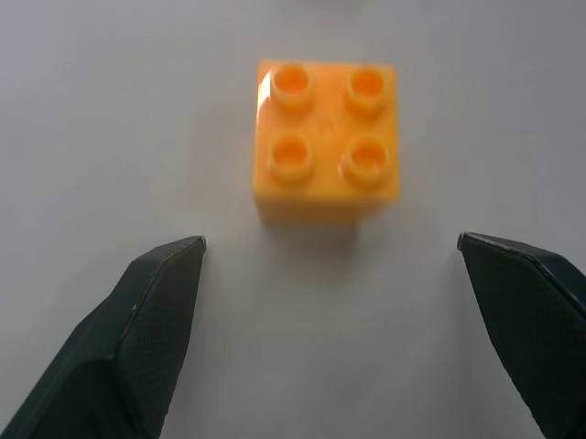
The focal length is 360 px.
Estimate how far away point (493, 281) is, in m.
0.09
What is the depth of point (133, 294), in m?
0.07
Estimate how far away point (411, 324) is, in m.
0.10
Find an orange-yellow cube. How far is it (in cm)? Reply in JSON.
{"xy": [326, 148], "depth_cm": 8.5}
